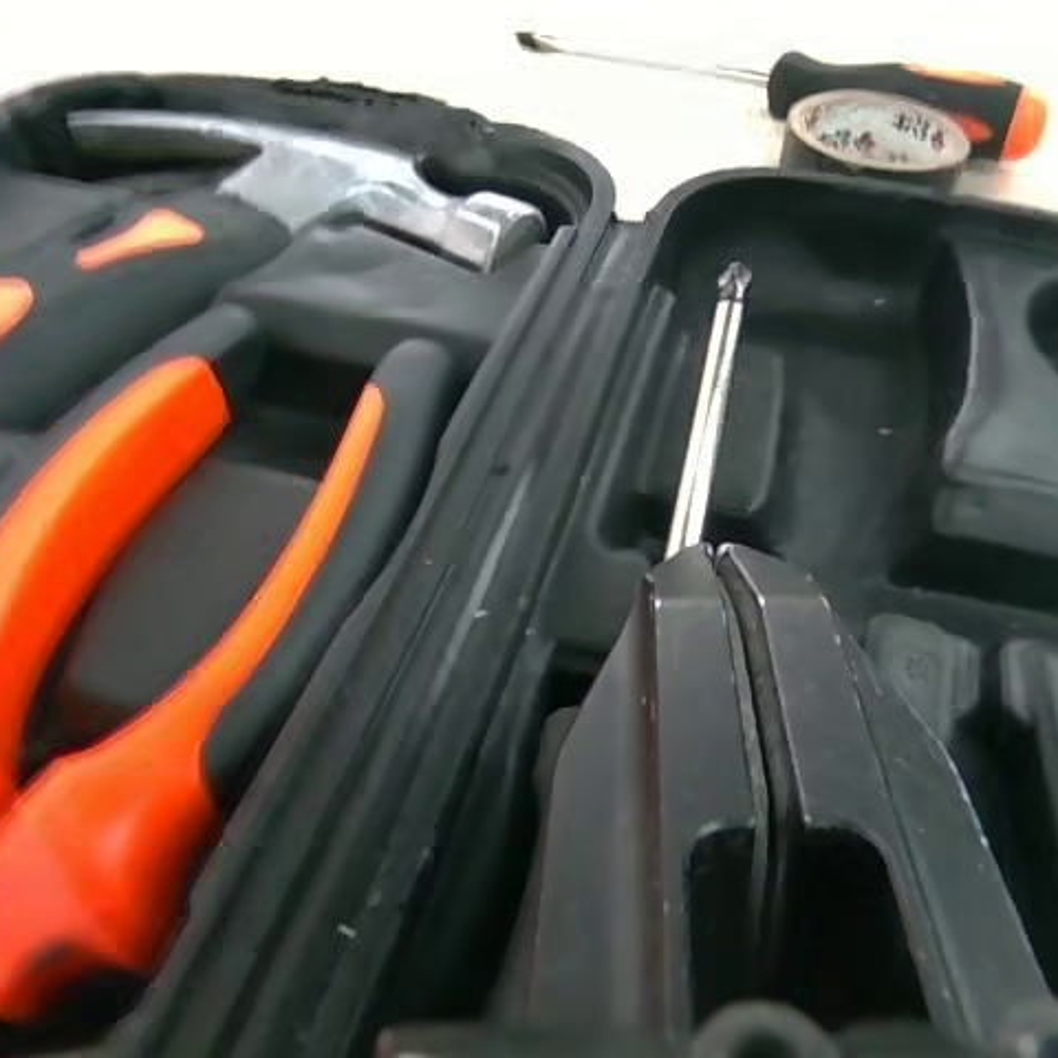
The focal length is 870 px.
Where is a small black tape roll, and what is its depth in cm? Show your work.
Pixel: (858, 133)
Endpoints: (787, 124), (968, 148)
Apparent size = √((968 - 787)² + (148 - 124)²) = 183 px
Physical size ≈ 5.2 cm
Distance from the camera = focal length · physical size / apparent size = 870 · 5.2 / 183 = 24.7 cm
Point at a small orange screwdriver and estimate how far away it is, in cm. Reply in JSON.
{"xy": [1001, 115], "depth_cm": 25.5}
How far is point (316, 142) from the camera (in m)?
0.193
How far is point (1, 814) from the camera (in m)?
0.096
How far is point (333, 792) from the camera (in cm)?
9.4
